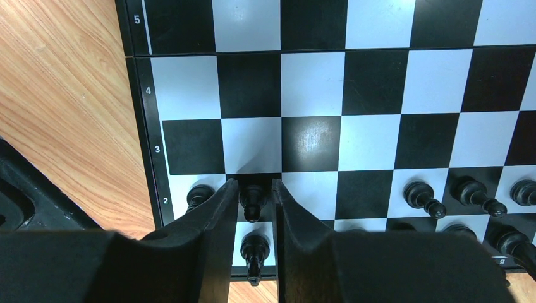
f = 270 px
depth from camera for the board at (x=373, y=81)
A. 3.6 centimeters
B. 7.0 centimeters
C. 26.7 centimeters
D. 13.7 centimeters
D. 13.7 centimeters
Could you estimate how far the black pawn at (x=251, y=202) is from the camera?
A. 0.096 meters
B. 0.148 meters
B. 0.148 meters
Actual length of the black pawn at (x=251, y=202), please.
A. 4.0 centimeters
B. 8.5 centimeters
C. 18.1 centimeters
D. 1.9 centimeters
D. 1.9 centimeters
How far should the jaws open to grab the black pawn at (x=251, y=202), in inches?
0.5 inches
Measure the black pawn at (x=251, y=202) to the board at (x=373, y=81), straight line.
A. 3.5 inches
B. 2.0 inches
A. 3.5 inches
